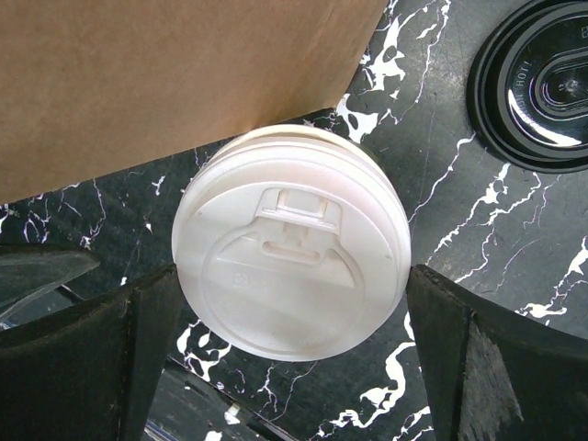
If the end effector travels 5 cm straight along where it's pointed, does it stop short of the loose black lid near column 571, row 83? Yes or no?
yes
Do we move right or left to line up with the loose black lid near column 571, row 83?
right
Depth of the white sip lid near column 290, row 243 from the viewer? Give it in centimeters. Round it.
13 cm
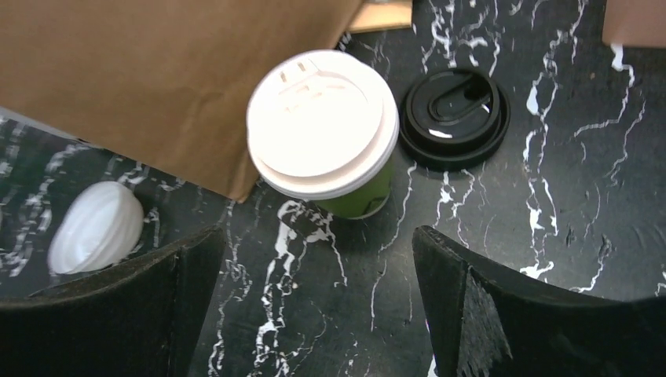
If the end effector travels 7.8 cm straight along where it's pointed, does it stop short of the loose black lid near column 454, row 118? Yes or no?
yes
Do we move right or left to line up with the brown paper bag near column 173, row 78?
left
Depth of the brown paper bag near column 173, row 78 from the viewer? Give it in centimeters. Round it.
20 cm
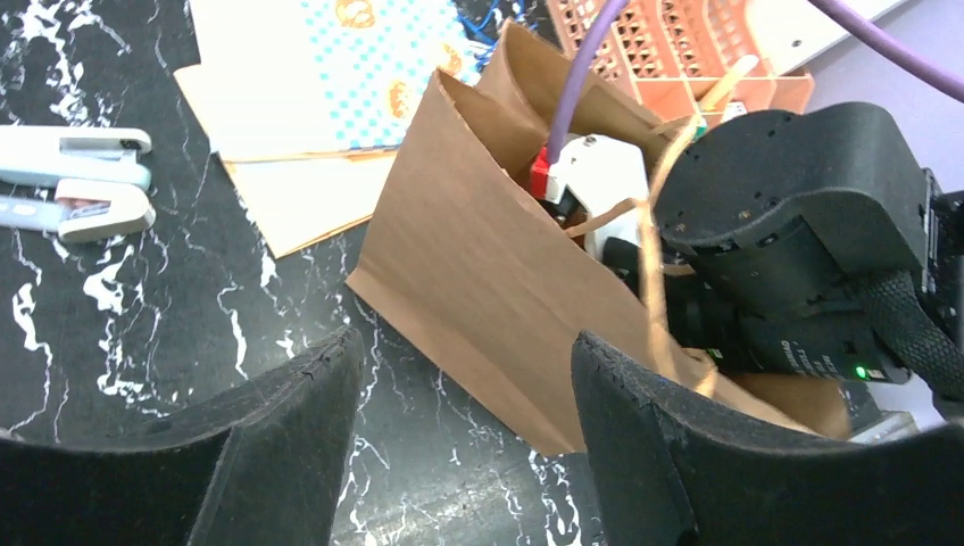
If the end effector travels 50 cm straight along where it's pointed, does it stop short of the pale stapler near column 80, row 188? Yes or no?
no
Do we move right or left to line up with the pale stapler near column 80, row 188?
left
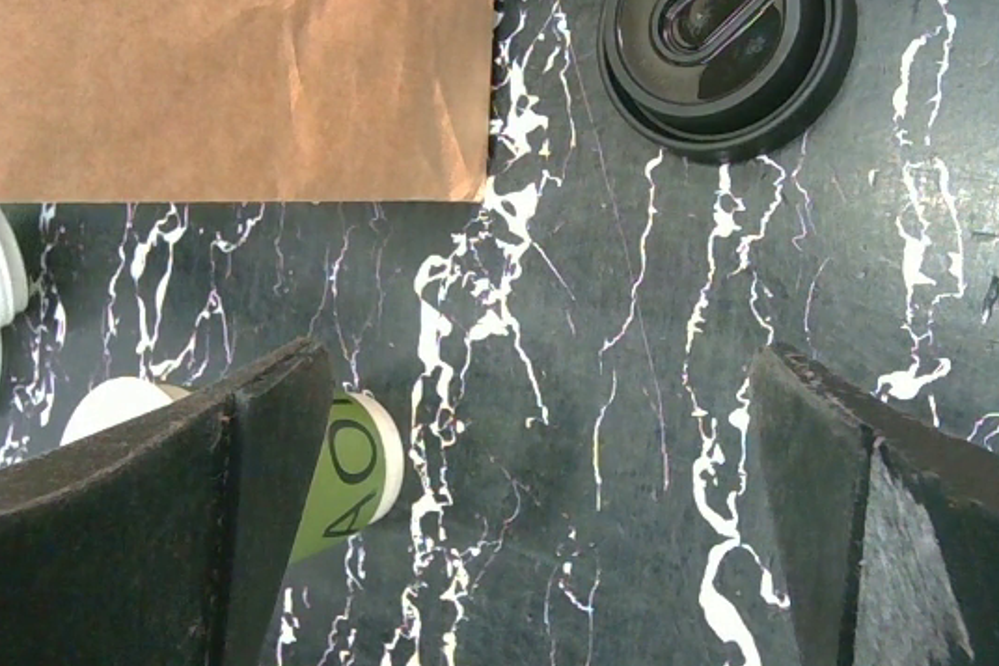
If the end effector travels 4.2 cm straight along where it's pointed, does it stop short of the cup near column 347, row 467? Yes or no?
yes
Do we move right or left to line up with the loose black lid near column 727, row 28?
right
